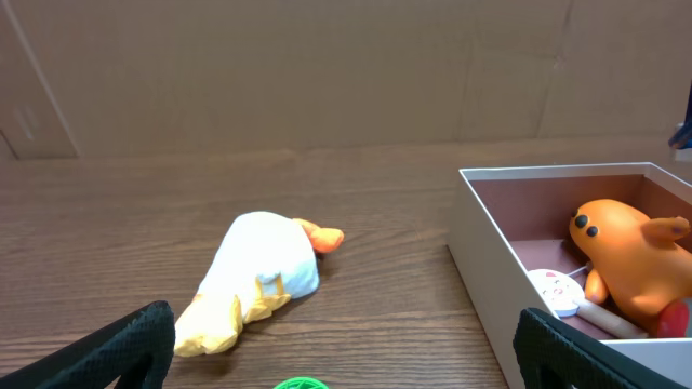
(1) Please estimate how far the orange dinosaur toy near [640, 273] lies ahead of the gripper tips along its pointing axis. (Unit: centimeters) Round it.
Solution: 15
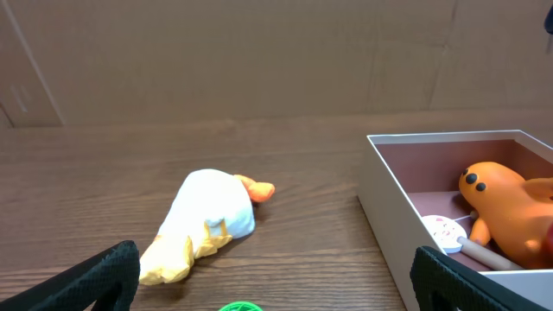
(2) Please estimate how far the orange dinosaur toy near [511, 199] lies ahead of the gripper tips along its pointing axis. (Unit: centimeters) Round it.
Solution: 16
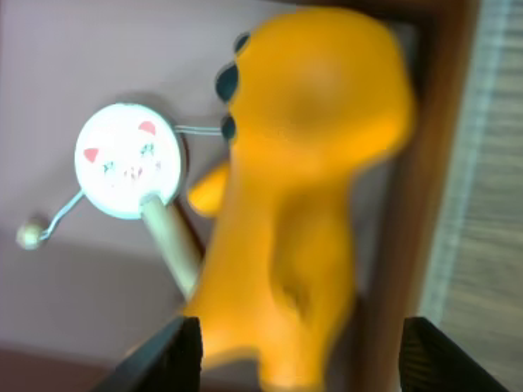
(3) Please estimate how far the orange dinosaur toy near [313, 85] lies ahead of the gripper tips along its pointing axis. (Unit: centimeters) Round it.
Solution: 7
